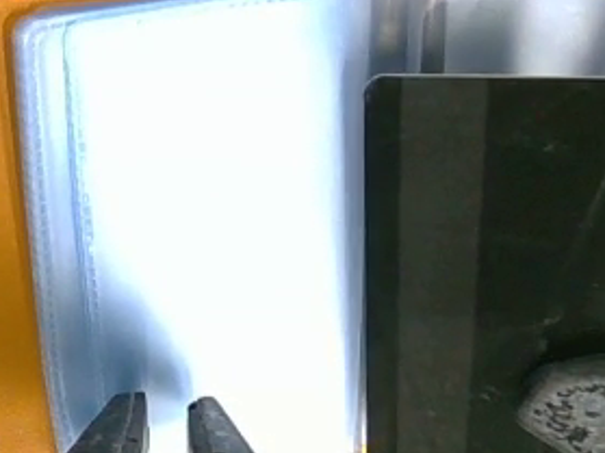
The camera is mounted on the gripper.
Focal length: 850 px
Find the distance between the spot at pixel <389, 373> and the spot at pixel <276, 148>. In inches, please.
~1.9 in.
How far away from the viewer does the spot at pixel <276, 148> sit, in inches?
~5.7 in.
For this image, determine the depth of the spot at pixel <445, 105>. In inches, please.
~5.5 in.
